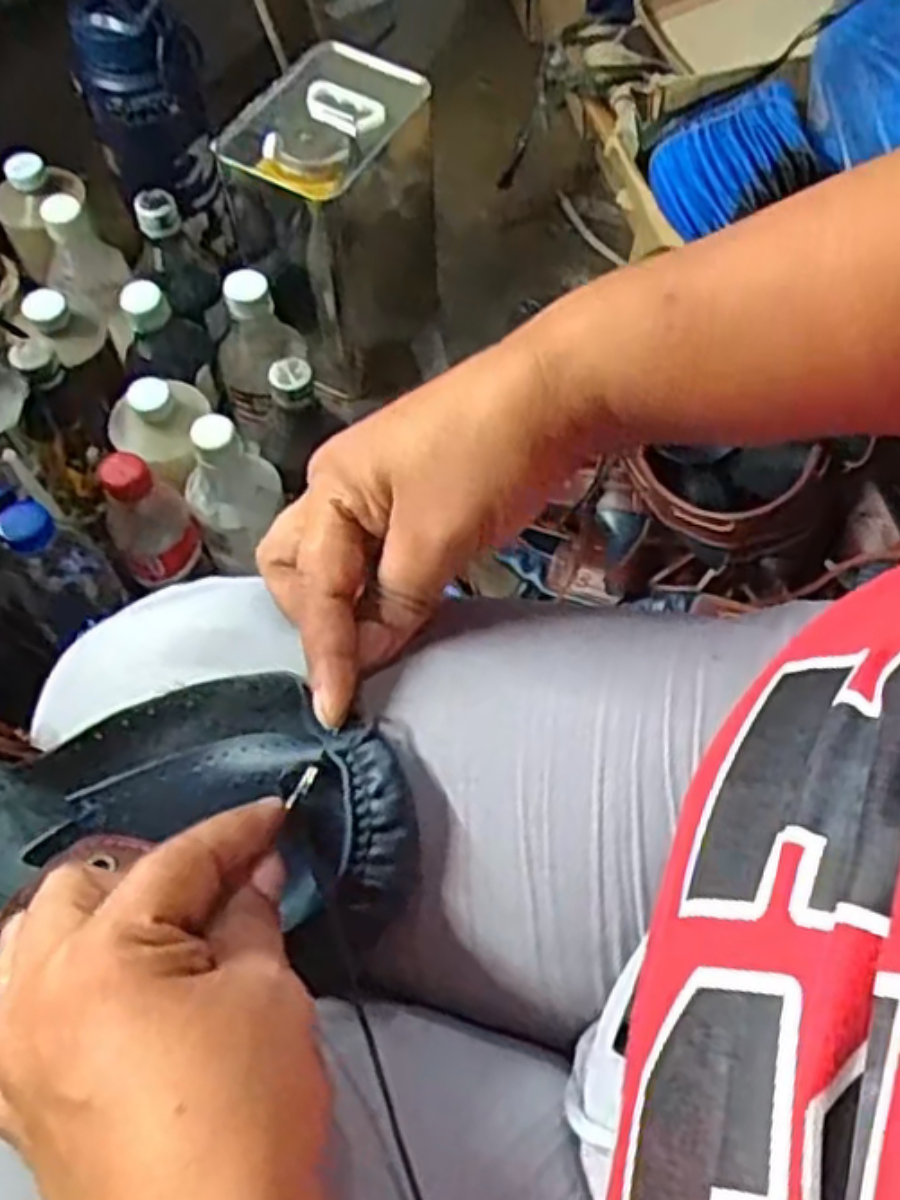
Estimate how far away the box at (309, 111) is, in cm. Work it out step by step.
Edges: (214, 151), (430, 86)
Real span ~ 17.1 cm
Span in pixels = sqrt((430 - 214)**2 + (151 - 86)**2) = 226 px
Focal length ~ 1030 px
Distance from the camera = focal length * real span / span in pixels = 1030 * 17.1 / 226 = 77.9 cm
